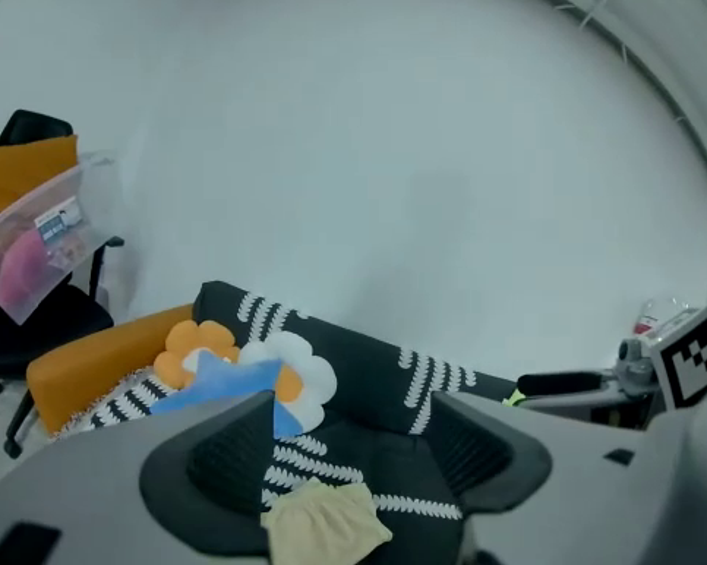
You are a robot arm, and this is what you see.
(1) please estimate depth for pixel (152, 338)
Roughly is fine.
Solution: 477 millimeters
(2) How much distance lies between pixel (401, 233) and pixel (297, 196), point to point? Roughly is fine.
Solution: 367 millimeters
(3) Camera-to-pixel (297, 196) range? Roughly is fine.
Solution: 706 millimeters
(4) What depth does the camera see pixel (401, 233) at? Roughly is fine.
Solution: 699 millimeters
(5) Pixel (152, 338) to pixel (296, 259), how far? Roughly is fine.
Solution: 506 millimeters
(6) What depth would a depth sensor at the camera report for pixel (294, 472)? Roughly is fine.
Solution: 417 millimeters
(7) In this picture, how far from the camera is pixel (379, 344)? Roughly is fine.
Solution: 718 millimeters
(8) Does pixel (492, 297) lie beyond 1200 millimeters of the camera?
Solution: No
